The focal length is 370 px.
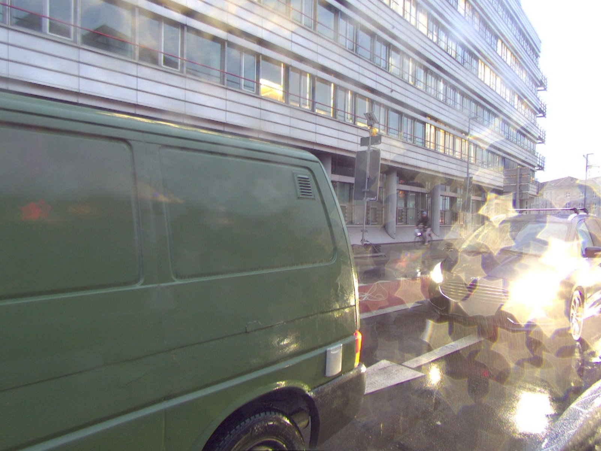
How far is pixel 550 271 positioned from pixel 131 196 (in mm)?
5233

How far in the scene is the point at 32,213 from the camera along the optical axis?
113cm

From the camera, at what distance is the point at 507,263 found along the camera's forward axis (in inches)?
204

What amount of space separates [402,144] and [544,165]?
36.4 meters

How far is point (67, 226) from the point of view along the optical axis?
107 centimetres

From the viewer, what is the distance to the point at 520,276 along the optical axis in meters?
4.86

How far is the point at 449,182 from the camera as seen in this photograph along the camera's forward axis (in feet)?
94.3

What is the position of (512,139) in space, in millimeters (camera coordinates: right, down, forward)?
(19917, -7800, 35932)

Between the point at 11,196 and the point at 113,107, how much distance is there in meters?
0.54

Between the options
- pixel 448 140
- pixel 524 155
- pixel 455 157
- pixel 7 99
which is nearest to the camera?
pixel 7 99

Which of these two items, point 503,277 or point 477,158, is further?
point 477,158

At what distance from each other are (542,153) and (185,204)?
5310cm

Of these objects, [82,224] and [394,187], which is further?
[394,187]

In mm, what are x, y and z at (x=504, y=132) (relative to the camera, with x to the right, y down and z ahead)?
(18360, -8113, 34432)

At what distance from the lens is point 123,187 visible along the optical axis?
1.22 m

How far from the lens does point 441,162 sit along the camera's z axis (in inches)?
965

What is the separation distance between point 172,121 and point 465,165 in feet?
96.1

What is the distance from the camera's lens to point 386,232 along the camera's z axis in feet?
69.9

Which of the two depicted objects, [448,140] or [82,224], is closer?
[82,224]

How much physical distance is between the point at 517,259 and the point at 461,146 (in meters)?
25.0

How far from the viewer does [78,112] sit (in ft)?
4.08

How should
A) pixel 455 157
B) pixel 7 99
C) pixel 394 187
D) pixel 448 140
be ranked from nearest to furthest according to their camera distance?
1. pixel 7 99
2. pixel 394 187
3. pixel 455 157
4. pixel 448 140

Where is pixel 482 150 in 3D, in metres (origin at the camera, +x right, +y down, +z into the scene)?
(14.65, -5.81, 30.78)
